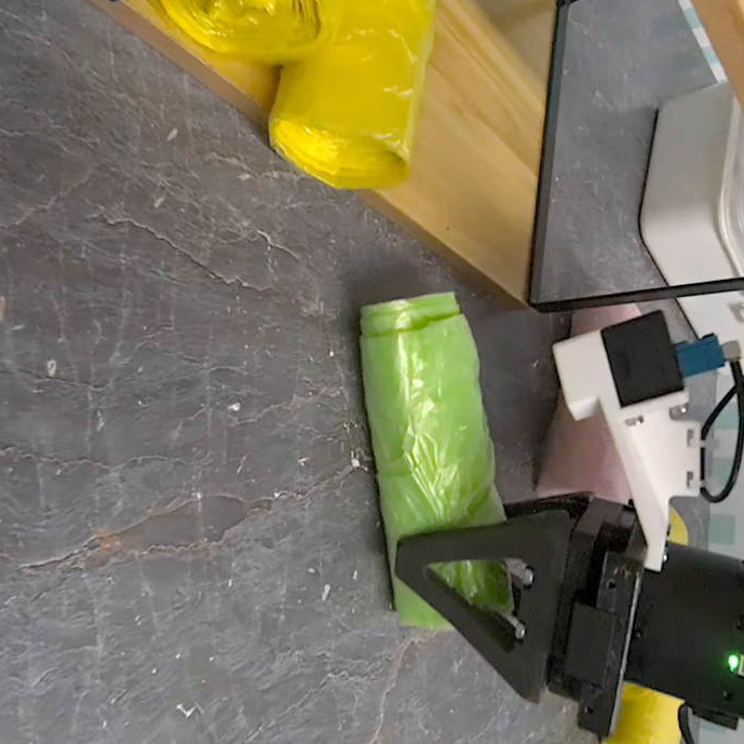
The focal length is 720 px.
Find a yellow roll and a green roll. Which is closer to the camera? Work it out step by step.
Yellow roll: at (343, 112), depth ≈ 26.3 cm
Green roll: at (430, 432), depth ≈ 31.3 cm
Compare the depths: 26.3 < 31.3
Closer to the camera: yellow roll
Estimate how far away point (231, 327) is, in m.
0.277
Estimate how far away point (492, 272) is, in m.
0.405
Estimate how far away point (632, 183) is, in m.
0.585
